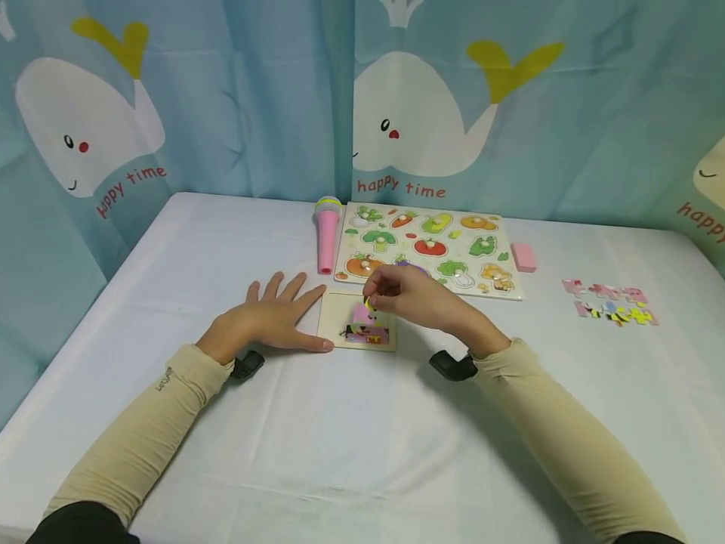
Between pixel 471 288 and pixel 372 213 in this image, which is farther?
pixel 372 213

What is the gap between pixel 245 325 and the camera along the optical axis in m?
0.410

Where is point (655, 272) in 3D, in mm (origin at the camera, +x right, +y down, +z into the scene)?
(505, 0, 673)

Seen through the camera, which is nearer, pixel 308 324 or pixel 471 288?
pixel 308 324

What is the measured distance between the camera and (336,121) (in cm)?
58.3

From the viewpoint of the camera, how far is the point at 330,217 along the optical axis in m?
0.641

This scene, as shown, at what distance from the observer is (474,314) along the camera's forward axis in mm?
395

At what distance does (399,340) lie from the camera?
0.509 metres

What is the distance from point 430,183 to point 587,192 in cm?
29.1

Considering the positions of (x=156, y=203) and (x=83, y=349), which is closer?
(x=83, y=349)

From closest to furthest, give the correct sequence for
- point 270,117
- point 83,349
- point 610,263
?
point 83,349, point 270,117, point 610,263

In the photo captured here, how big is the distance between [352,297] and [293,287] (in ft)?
0.305

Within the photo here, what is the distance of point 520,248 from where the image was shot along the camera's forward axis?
2.159 ft

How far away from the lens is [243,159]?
647mm

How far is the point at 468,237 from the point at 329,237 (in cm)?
25.3

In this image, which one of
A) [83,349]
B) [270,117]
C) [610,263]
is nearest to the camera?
[83,349]

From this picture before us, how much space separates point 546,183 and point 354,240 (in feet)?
1.208

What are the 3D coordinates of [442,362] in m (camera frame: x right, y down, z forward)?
(0.094, 0.120, 0.437)

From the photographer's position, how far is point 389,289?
49.6 cm

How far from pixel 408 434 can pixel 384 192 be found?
0.481 m

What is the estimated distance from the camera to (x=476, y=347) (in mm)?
390

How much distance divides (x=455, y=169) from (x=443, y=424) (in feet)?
1.485

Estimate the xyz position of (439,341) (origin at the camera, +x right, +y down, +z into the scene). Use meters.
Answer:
(0.106, 0.108, 0.513)
